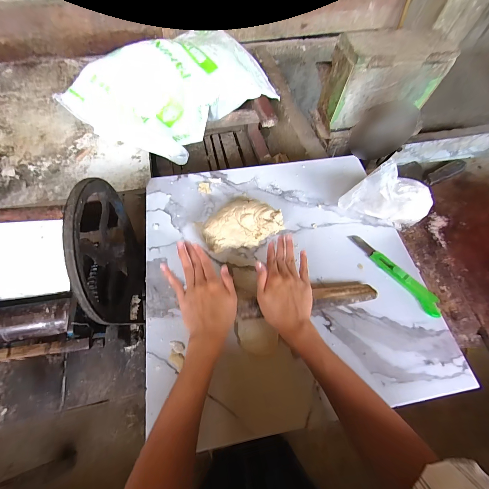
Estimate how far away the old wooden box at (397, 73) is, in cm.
83.9
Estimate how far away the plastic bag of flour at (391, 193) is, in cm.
47.3
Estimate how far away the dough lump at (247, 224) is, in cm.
47.0
